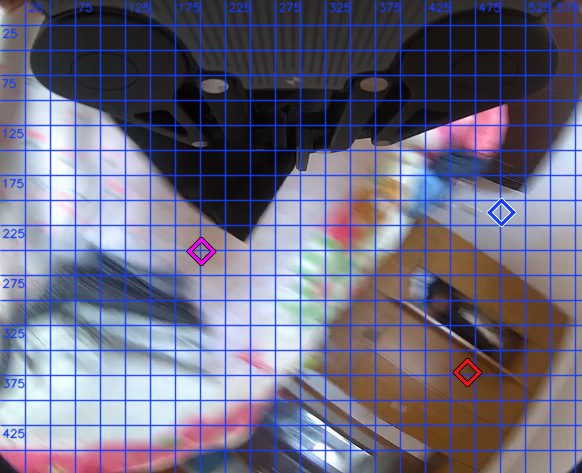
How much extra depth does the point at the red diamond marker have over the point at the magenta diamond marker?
1.36 meters
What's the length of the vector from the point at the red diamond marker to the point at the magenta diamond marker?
2.35 meters
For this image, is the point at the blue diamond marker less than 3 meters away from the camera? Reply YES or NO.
YES
